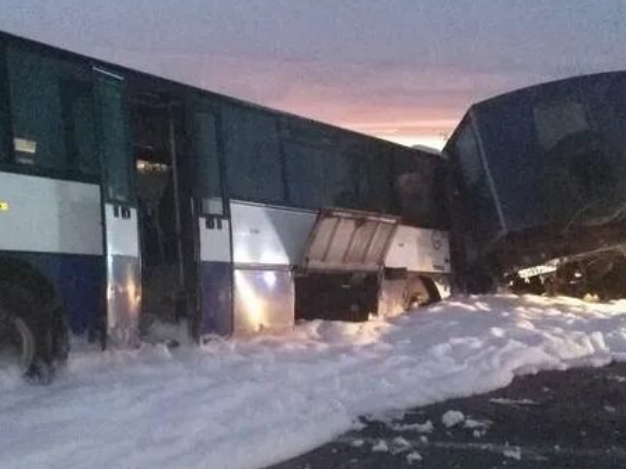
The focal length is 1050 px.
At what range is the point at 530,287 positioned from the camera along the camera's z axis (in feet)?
61.8

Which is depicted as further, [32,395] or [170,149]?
[170,149]

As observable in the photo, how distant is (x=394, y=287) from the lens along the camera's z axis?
15814 millimetres

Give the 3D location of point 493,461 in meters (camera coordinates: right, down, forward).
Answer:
(1.14, 1.43, 6.54)

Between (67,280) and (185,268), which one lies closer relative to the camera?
(67,280)

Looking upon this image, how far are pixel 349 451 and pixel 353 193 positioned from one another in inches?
347

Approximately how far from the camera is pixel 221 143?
12.1 metres

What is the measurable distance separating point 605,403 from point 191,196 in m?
5.00

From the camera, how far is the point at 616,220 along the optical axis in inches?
618

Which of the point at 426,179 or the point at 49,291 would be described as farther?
the point at 426,179

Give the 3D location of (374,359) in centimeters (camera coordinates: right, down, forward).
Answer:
(61, 123, 1032)

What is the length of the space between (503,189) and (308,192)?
12.1 ft

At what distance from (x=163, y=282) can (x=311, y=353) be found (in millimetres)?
2053

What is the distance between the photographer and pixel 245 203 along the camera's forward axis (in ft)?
40.4

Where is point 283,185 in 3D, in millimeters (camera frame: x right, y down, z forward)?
(-372, -615, 13278)

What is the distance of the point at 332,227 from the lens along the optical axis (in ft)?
43.9

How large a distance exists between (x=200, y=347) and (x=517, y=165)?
698cm

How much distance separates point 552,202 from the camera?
598 inches

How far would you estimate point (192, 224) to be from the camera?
11329mm

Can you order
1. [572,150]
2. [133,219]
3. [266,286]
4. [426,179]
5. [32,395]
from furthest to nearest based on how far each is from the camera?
[426,179] → [572,150] → [266,286] → [133,219] → [32,395]

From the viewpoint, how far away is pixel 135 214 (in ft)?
34.0

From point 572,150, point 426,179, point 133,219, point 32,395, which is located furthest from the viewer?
point 426,179

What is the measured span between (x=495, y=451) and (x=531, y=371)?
346cm
